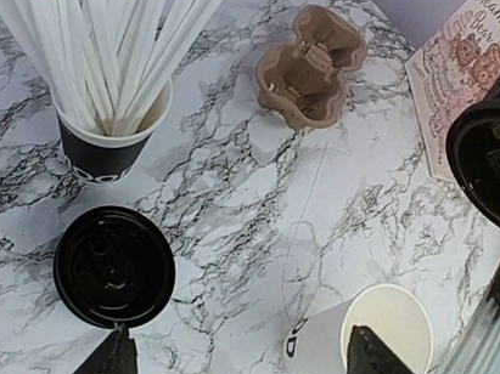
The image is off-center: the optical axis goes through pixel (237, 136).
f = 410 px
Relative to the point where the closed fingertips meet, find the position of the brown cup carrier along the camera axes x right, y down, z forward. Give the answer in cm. (7.5, -12.8, 39.2)
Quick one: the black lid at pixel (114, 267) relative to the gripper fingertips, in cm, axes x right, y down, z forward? (-9.2, 4.4, 19.4)
